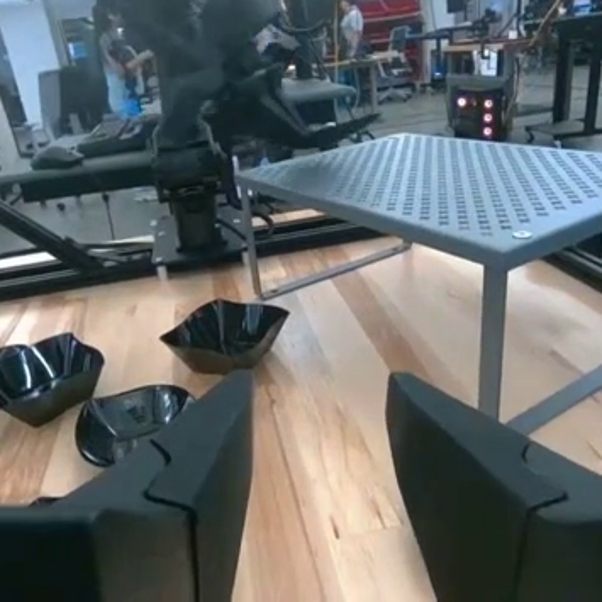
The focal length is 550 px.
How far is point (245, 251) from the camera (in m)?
0.686
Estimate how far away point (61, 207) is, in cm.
118.5
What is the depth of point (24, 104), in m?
3.774
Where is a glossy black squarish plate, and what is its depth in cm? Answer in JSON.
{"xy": [221, 321], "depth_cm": 50.4}
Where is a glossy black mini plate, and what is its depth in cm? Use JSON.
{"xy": [126, 416], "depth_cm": 39.9}
